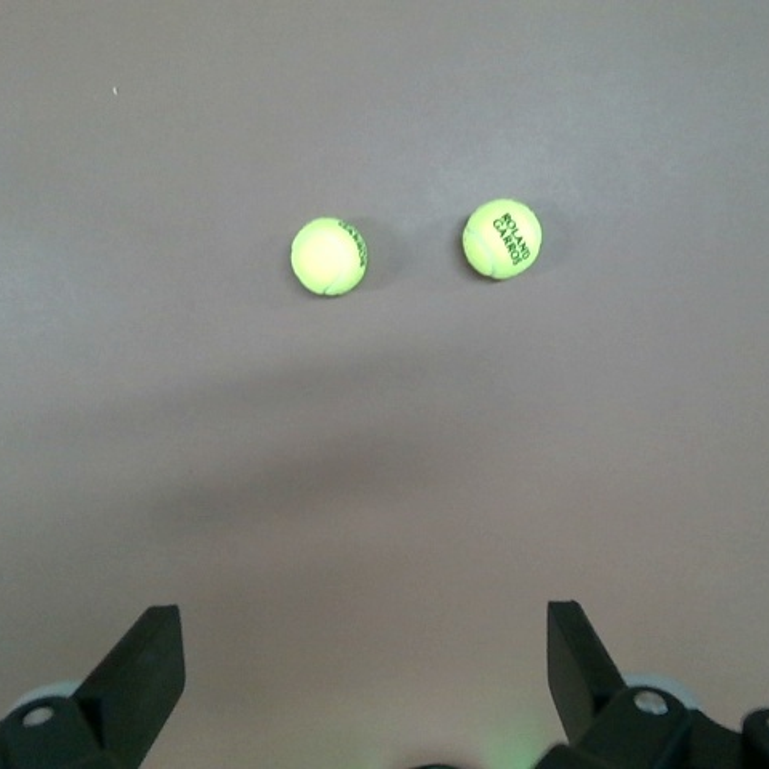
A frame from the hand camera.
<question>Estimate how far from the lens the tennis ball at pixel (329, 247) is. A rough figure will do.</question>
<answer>The range from the camera to the tennis ball at pixel (329, 247) is 53 cm.</answer>
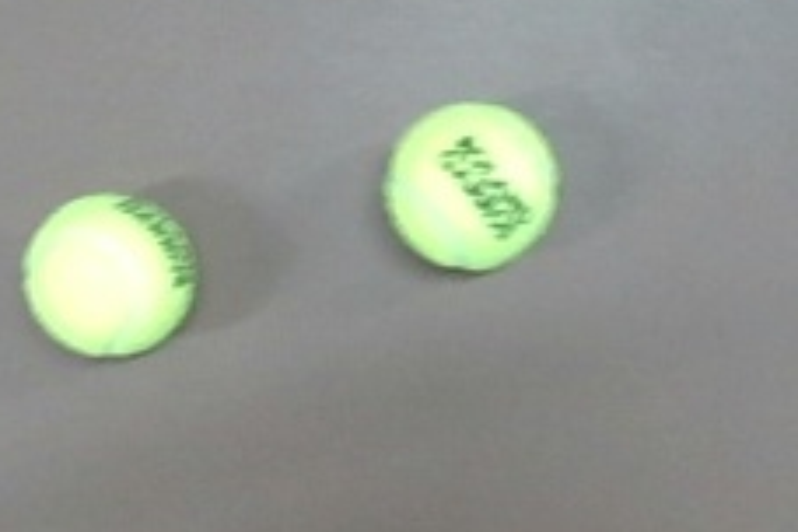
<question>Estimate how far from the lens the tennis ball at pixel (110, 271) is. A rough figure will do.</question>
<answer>The range from the camera to the tennis ball at pixel (110, 271) is 54 cm.</answer>
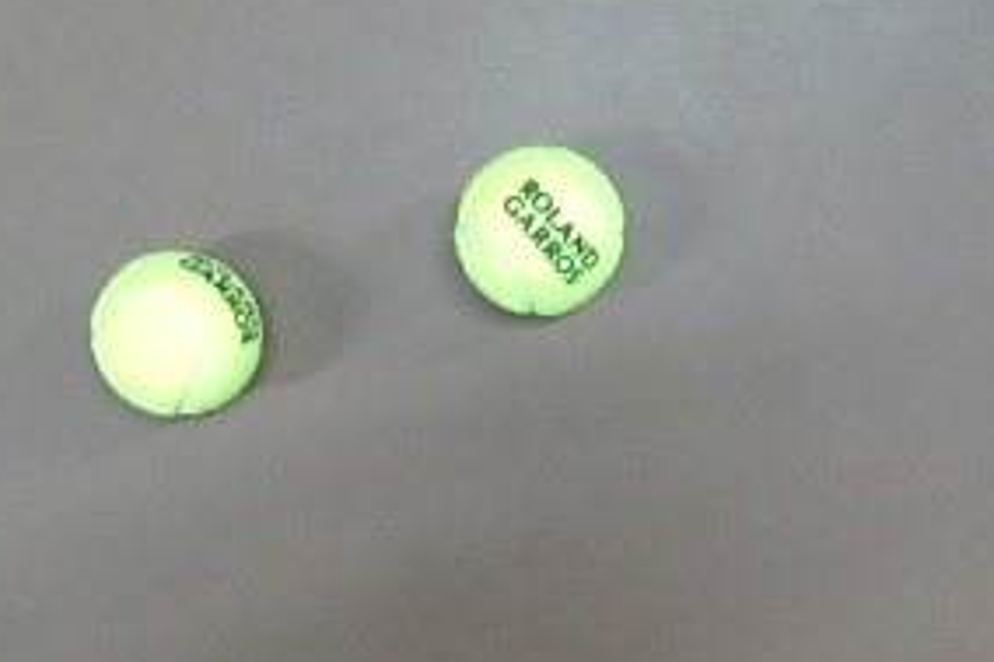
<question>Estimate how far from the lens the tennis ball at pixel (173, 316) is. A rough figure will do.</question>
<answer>The range from the camera to the tennis ball at pixel (173, 316) is 53 cm.</answer>
